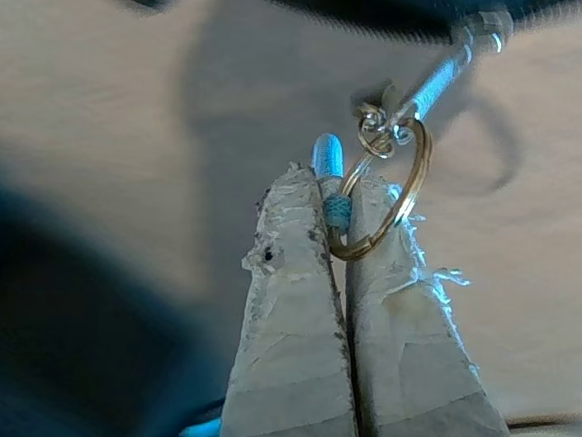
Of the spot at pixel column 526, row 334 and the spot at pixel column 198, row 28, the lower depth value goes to the spot at pixel column 198, row 28.
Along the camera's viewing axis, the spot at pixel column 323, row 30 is 32.0 centimeters out.
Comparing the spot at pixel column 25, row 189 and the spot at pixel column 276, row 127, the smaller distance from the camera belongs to the spot at pixel column 276, row 127.
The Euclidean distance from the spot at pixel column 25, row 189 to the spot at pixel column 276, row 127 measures 27.1 centimeters.
